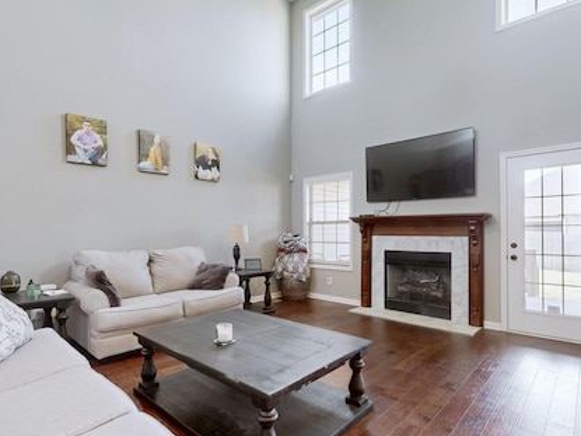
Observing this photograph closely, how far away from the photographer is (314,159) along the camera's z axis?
5.76 metres

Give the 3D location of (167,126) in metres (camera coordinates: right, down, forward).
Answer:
(-1.56, -1.14, 4.33)

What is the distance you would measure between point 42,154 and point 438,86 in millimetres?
4583

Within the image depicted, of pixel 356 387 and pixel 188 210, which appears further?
pixel 188 210

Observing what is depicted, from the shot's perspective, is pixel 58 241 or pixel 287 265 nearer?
pixel 58 241

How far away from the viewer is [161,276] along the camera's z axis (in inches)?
148

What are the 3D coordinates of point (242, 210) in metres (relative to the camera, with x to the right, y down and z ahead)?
(-0.73, -0.10, 5.22)

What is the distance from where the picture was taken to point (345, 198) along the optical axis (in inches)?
215

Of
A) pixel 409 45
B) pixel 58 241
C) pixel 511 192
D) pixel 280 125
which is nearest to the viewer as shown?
pixel 58 241

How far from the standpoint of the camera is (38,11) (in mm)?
3344

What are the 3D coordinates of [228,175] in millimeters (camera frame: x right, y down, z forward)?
(-909, -601, 5035)

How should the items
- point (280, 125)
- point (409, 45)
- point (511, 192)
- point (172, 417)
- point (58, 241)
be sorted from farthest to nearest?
point (280, 125) > point (409, 45) > point (511, 192) > point (58, 241) > point (172, 417)

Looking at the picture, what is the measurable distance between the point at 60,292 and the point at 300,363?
2443 mm

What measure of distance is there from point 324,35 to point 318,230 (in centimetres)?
321

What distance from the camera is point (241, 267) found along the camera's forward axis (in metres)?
4.95

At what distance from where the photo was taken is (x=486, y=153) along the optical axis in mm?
4193

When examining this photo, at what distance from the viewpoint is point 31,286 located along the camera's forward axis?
2.85m

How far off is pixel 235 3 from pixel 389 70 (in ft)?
7.98

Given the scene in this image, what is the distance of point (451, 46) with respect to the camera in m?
4.51

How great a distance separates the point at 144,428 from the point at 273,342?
1.06m

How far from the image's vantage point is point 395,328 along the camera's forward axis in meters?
3.99

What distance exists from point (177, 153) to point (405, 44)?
336 centimetres

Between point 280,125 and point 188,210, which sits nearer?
point 188,210
